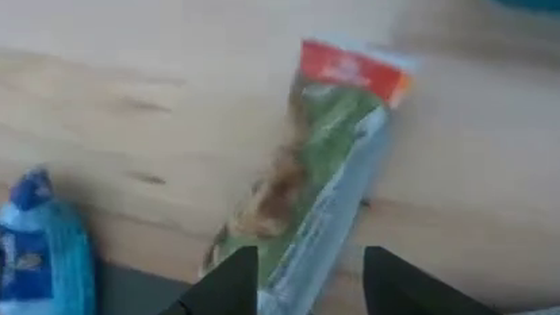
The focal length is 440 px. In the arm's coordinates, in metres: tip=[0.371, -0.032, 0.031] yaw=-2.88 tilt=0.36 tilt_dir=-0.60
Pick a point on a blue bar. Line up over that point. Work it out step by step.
Blue bar: at (39, 273)
Going straight down, the gripper lands at: (325, 239)
Gap right in the image ≈ -0.101 m
Gap up in the image ≈ -0.017 m
Image right, in the arm's axes = (cos(yaw), sin(yaw)) = (cos(-2.88), sin(-2.88)) = (-0.966, -0.259)
Image up, in the arm's axes = (-sin(yaw), cos(yaw)) = (0.259, -0.966)
Move = gap right × image right + gap up × image up = -0.101 × (-0.966, -0.259) + (-0.017) × (0.259, -0.966) = (0.093, 0.043) m
Goal = tip + move = (0.371, -0.032) + (0.093, 0.043) = (0.464, 0.011) m
Distance to move = √(0.093² + 0.043²) = 0.102 m
Lined up before the move (within 0.02 m)? 0.102 ≥ 0.02, so no
